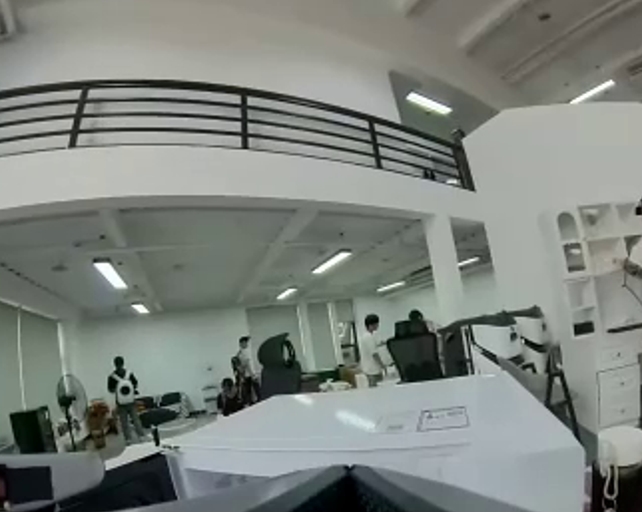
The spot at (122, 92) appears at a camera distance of 2.61 m.
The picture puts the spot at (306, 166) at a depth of 2.84 m.
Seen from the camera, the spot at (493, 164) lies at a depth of 3.38 m.
